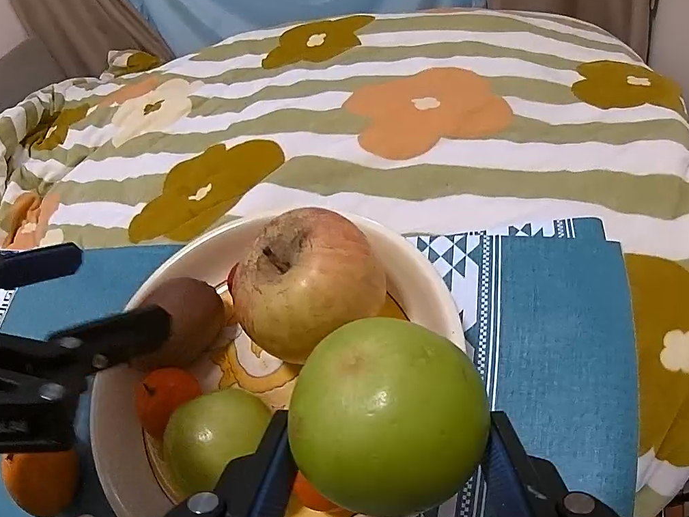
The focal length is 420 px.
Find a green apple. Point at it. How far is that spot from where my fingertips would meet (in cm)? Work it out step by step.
Where the fingertips would meet: at (393, 430), depth ~ 12.9 cm
Green apple: at (388, 416), depth ~ 8.6 cm
Forward = object depth - fingertip depth = 8.6 - 12.9 = -4.3 cm
Right of the fingertips ~ -0.1 cm
Down from the fingertips ~ -1.5 cm
Distance = sqrt(forward**2 + right**2 + down**2) = sqrt((-4.3)**2 + (-0.1)**2 + (-1.5)**2) = 4.6 cm
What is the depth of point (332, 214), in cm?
18.0
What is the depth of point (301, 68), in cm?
81.0
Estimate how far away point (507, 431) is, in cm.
9.9
